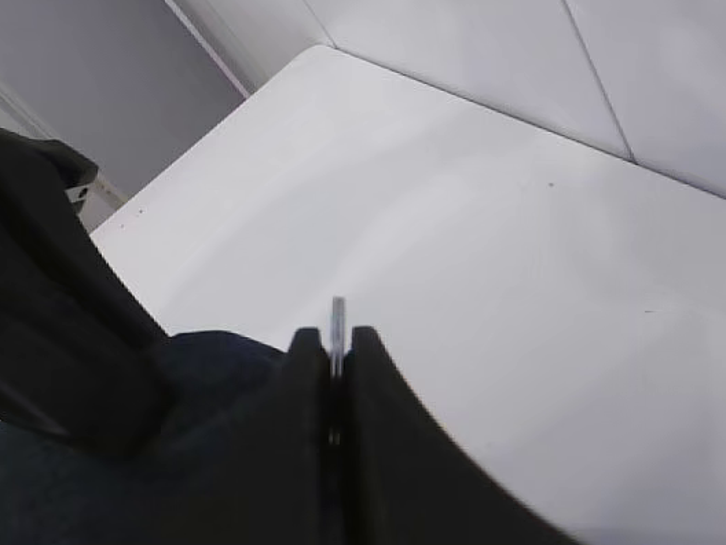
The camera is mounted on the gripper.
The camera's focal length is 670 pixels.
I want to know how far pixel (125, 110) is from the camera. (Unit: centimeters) 124.6
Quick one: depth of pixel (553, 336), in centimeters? 32.7
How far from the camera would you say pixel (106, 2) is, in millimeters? 1149
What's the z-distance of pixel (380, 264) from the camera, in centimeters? 43.1
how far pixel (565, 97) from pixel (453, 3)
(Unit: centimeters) 8.7
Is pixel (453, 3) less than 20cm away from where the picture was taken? nope
